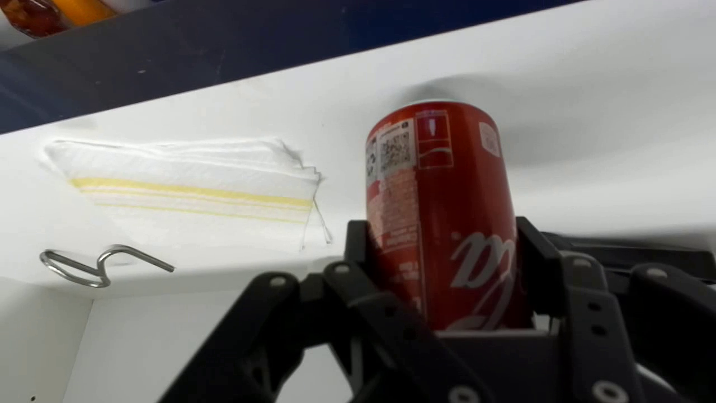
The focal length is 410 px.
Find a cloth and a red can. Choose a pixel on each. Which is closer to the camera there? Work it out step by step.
Cloth: at (205, 193), depth ≈ 25.9 cm
Red can: at (441, 214), depth ≈ 13.2 cm
Depths: 13.2 < 25.9
Closer to the camera: red can
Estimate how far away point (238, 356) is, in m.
0.088
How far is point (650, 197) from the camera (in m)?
0.259
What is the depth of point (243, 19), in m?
0.192
